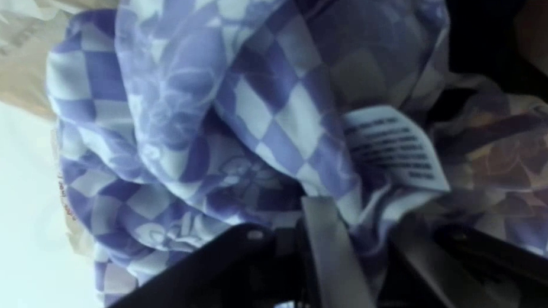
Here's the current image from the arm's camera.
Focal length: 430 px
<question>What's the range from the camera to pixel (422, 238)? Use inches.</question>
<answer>4.6</answer>
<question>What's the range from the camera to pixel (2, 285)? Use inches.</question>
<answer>13.7</answer>
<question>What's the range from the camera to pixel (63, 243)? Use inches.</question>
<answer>12.4</answer>
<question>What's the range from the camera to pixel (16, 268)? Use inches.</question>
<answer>13.2</answer>
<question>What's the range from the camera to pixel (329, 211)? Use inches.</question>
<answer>4.8</answer>
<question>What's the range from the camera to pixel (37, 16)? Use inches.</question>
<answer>6.9</answer>
